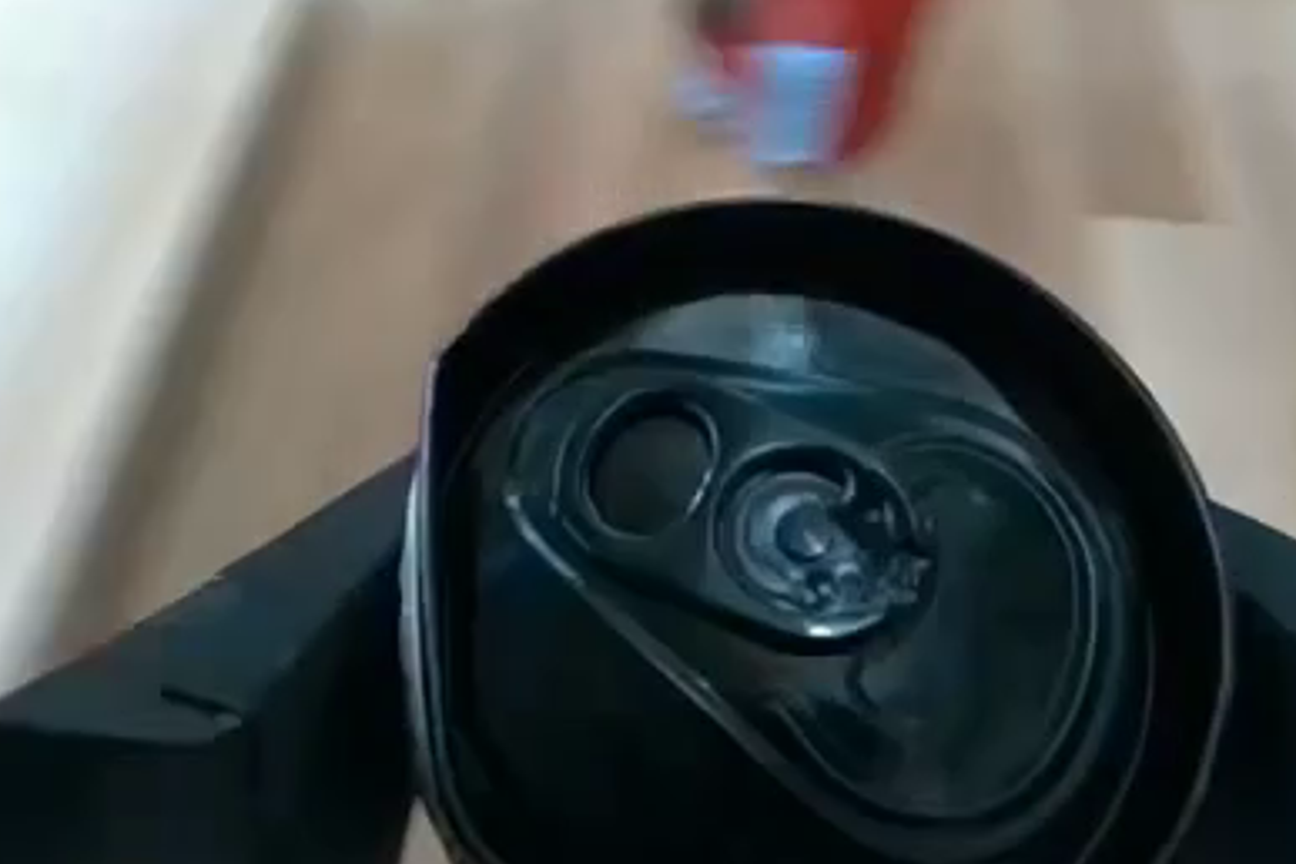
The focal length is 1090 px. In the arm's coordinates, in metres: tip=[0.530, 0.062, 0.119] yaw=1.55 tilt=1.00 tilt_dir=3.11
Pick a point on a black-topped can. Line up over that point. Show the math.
Black-topped can: pixel (812, 544)
Going straight down, the gripper lands at: (750, 493)
Offset right in the picture ≈ 0.001 m
Offset up in the picture ≈ -0.018 m
Picture right, in the arm's axes = (cos(yaw), sin(yaw)) = (cos(1.55), sin(1.55)) = (0.021, 1.000)
Picture up, in the arm's axes = (-sin(yaw), cos(yaw)) = (-1.000, 0.021)
Move = offset right * picture right + offset up * picture up = 0.001 * (0.021, 1.000) + (-0.018) * (-1.000, 0.021) = (0.018, 0.001) m
Goal = tip + move = (0.530, 0.062) + (0.018, 0.001) = (0.548, 0.063) m
Length of the move = sqrt(0.018^2 + 0.001^2) = 0.018 m
Lined up to begin with (within 0.02 m)? 0.018 < 0.02, so yes
